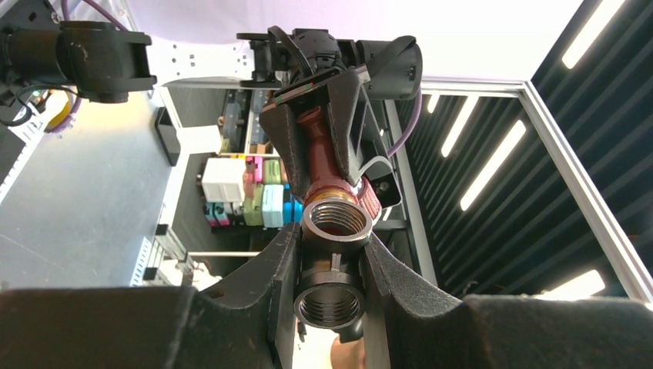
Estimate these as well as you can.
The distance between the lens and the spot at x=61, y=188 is 46.7 cm.
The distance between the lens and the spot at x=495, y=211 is 301.6 cm.
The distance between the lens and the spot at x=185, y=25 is 69.1 cm.
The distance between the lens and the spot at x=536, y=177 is 253.8 cm.
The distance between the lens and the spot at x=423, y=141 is 449.3 cm.
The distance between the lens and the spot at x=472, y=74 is 82.2 cm.
